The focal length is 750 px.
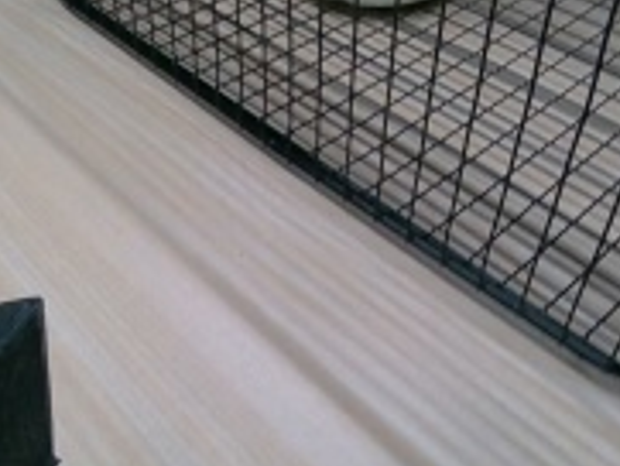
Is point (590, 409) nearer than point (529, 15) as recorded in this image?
Yes

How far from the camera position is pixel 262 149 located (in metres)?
0.263

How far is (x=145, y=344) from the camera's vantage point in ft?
0.670

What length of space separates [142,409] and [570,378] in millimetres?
112

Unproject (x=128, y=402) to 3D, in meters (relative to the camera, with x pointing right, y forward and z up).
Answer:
(-0.047, 0.191, -0.044)

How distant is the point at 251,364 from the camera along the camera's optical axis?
199 mm

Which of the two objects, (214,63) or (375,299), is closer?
(375,299)

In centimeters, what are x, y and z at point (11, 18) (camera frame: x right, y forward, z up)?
(-13.2, 33.1, 9.5)

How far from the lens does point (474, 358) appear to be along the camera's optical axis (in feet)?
0.654

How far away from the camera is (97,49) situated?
0.311 meters

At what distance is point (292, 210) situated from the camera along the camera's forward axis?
24.1 cm

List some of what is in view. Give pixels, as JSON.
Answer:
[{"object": "basket", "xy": [515, 87]}]

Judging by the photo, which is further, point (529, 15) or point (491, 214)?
point (529, 15)

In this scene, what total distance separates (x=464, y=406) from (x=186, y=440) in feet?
0.232

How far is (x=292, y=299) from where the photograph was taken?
0.705 ft

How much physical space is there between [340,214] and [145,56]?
113 millimetres

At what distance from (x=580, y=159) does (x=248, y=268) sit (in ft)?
0.385

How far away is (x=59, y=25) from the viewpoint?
12.80 inches
